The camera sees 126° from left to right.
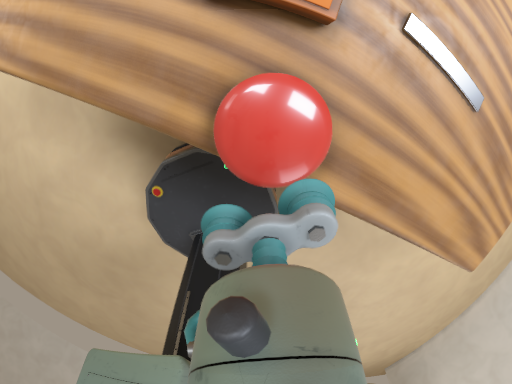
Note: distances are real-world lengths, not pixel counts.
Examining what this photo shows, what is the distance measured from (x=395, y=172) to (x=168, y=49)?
31.5 cm

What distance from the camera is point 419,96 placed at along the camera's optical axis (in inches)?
8.82

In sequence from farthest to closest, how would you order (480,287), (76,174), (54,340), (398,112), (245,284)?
(54,340)
(480,287)
(76,174)
(398,112)
(245,284)

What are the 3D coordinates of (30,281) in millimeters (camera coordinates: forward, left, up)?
(1718, 2728, -1083)

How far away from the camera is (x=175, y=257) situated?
1389 mm

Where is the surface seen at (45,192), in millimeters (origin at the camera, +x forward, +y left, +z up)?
(1154, 1465, -3)

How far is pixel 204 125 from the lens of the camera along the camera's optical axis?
0.806 feet

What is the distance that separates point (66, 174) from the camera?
1.099 m

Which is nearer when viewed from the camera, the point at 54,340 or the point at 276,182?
the point at 276,182

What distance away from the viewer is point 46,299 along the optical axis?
186.7cm

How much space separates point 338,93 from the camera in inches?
9.01

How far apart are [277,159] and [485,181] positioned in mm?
406

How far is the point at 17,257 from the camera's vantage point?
5.008 ft

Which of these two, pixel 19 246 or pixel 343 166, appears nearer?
pixel 343 166

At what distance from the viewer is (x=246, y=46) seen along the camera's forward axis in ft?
0.675

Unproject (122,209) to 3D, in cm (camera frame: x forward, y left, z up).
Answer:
(121.6, 78.6, -10.3)

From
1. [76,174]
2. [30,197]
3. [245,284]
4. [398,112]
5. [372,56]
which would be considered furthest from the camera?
[30,197]

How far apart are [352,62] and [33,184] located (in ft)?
6.311

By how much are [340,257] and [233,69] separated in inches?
56.29

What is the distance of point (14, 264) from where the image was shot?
1.599 metres

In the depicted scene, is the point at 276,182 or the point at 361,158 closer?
the point at 276,182

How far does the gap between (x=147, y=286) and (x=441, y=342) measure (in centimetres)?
411.2

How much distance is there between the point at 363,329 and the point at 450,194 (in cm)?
232.8
